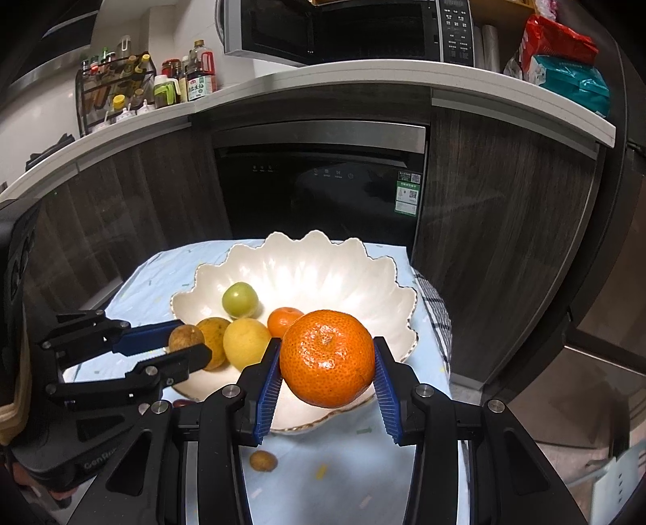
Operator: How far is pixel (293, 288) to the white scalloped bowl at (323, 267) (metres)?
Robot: 0.052 metres
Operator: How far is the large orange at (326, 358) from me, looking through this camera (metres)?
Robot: 0.094 metres
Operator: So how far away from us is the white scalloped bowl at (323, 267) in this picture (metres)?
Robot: 0.357 metres
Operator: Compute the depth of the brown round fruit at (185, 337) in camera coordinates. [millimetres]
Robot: 139 millimetres
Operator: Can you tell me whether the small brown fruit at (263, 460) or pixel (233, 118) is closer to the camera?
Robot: the small brown fruit at (263, 460)
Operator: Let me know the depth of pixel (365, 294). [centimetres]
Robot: 31.5 centimetres
